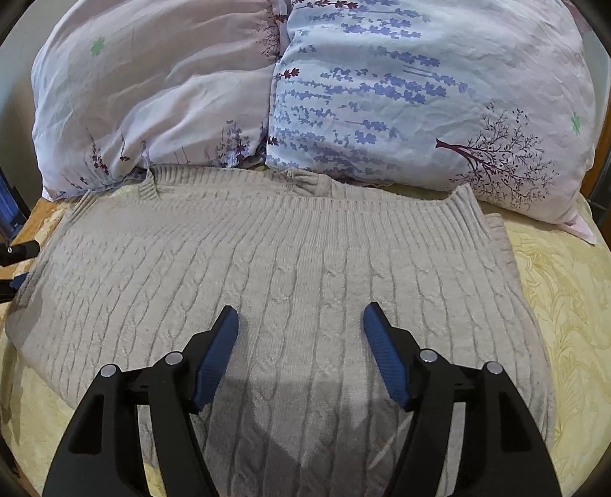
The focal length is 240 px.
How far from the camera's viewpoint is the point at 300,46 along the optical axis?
0.492ft

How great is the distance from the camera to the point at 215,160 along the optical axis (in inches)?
8.91

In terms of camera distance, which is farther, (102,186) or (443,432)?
(102,186)

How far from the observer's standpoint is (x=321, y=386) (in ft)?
0.307

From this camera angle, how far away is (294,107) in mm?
178

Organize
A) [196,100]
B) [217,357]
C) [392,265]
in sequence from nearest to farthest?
[217,357] → [392,265] → [196,100]

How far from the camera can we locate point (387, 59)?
0.132 m

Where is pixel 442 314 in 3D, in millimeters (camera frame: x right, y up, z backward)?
(71, -34, -109)

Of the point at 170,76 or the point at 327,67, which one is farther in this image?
the point at 170,76

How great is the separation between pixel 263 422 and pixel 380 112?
0.205m

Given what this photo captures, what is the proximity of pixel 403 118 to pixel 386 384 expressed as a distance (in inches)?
6.78

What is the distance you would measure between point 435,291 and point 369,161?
0.113 metres

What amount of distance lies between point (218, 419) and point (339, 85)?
0.222 metres

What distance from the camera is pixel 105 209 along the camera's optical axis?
0.683ft

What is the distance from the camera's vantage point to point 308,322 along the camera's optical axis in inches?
4.49

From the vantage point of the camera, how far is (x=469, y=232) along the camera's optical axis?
14.5cm

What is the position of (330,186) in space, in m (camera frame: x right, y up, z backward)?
(0.021, 0.051, -0.196)
